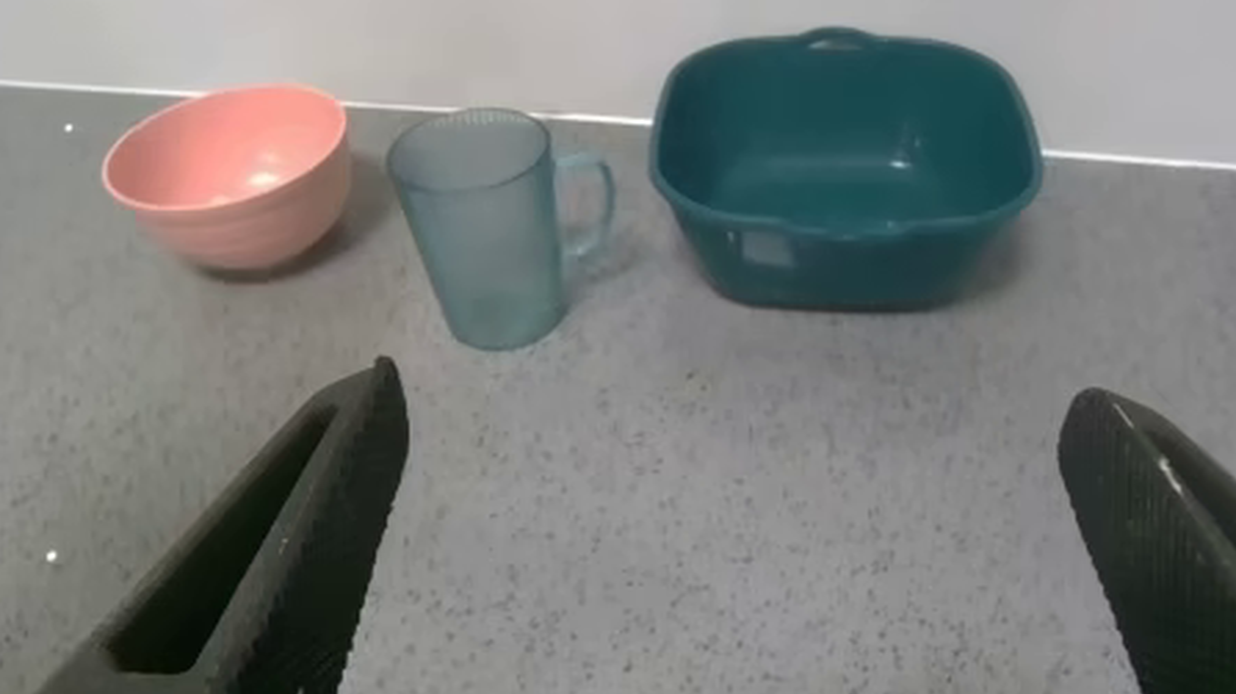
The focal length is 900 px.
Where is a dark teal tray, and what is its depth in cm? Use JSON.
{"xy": [847, 158], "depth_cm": 60.5}
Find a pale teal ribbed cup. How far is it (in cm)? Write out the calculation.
Position in the image: (485, 222)
Edge pixels: (475, 109), (558, 326)
Size in pixels = sqrt((558 - 475)^2 + (326 - 109)^2) = 232 px
Actual size: about 12.5 cm
Distance = focal length * actual size / size in pixels = 900 * 12.5 / 232 = 48.5 cm
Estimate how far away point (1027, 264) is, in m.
0.544
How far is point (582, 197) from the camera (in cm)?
61.9
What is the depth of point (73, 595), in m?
0.415
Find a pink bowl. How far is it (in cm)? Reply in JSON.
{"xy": [228, 172], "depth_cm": 59.9}
